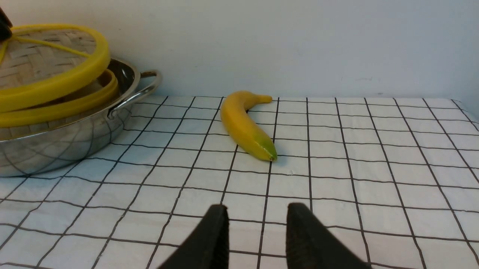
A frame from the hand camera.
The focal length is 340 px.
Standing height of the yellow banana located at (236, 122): 3.5 centimetres
